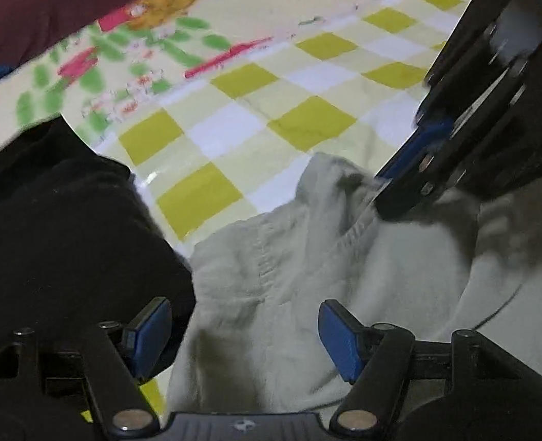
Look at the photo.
Depth of the grey pants at 343,271 from the viewer? In meters, please.
0.186m
In this picture, how far from the camera is the surface at 492,315? In meters, please.
0.160m
what depth is the surface at 160,214 at
In meters, please.
0.290m
closer one? the surface at 243,103 / the surface at 233,375
The surface at 233,375
